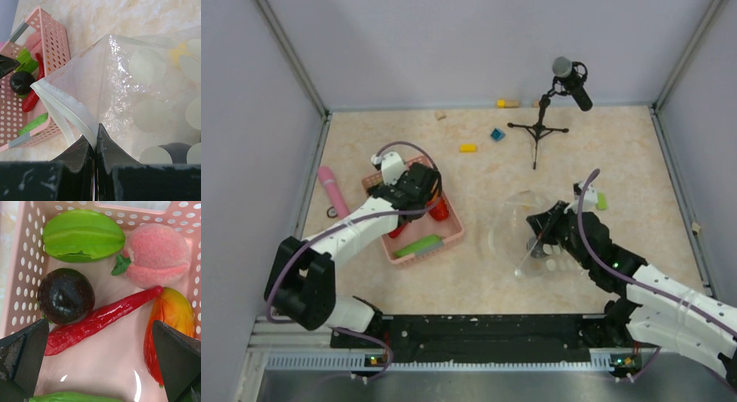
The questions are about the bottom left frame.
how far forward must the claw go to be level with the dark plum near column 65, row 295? 0.043 m.
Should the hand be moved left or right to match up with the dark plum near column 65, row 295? Left.
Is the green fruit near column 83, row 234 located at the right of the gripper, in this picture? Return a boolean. False
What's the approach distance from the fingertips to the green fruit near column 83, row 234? 0.105 m.
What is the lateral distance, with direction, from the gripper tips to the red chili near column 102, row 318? 0.005 m right.
